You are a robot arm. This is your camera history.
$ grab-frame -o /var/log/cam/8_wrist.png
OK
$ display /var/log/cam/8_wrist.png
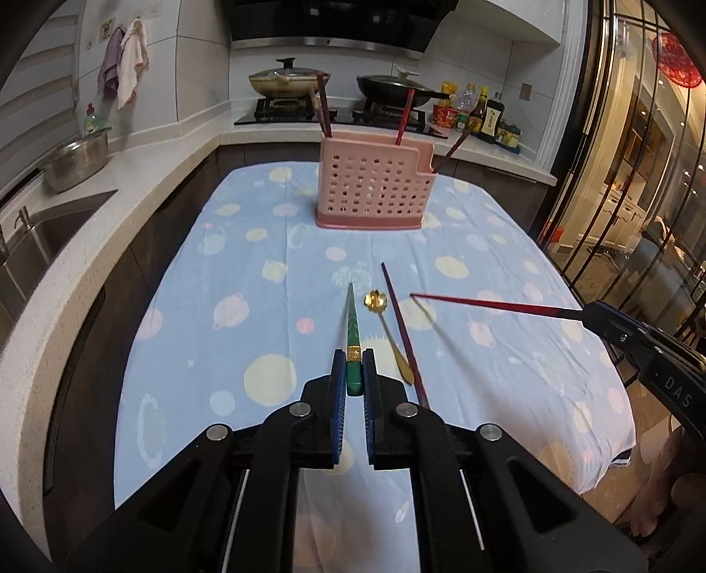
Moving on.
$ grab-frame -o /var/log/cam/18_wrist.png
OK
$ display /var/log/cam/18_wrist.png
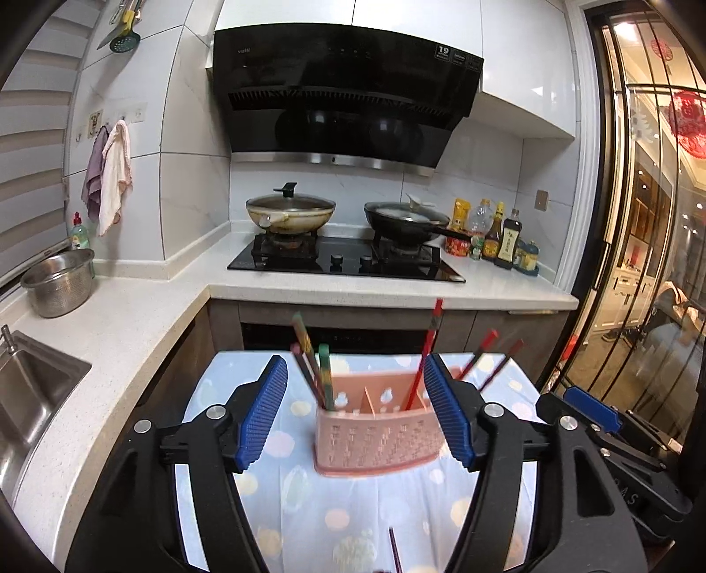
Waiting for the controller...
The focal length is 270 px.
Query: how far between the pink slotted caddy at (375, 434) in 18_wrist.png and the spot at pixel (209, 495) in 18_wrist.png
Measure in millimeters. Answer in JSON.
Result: {"estimate_mm": 257}
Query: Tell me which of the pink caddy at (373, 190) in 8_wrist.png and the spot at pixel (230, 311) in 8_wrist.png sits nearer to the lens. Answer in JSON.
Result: {"estimate": "spot at pixel (230, 311) in 8_wrist.png"}
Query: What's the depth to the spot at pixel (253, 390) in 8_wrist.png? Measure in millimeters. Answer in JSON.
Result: {"estimate_mm": 225}
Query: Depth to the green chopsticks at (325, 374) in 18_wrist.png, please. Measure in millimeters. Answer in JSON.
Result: {"estimate_mm": 201}
